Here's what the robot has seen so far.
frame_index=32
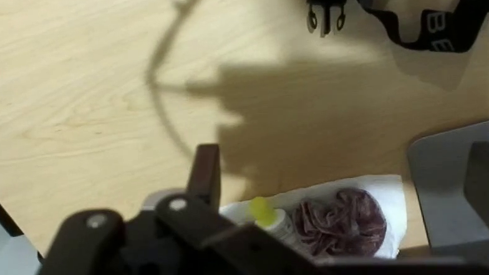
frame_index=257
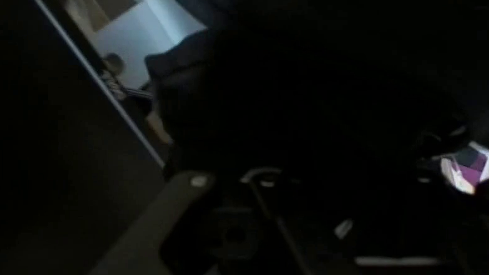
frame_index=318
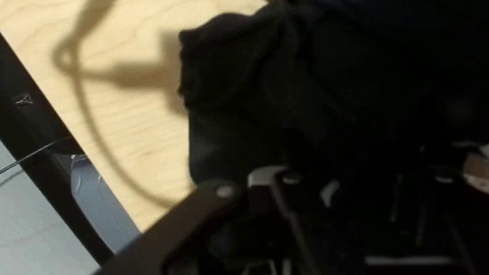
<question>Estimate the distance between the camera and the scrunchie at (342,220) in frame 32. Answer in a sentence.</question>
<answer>The scrunchie at (342,220) in frame 32 is at a depth of 49.8cm.</answer>
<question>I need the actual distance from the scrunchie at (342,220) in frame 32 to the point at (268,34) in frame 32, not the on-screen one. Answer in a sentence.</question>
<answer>The straight-line distance between the scrunchie at (342,220) in frame 32 and the point at (268,34) in frame 32 is 22.0cm.</answer>
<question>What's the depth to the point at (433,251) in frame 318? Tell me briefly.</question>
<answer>The depth of the point at (433,251) in frame 318 is 11.3cm.</answer>
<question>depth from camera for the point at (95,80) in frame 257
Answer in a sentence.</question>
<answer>From where the picture was taken, the point at (95,80) in frame 257 is about 37.0cm away.</answer>
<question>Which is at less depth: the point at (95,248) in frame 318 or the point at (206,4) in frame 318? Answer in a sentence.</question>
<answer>For the point at (95,248) in frame 318 versus the point at (206,4) in frame 318, closer to the camera is the point at (206,4) in frame 318.</answer>
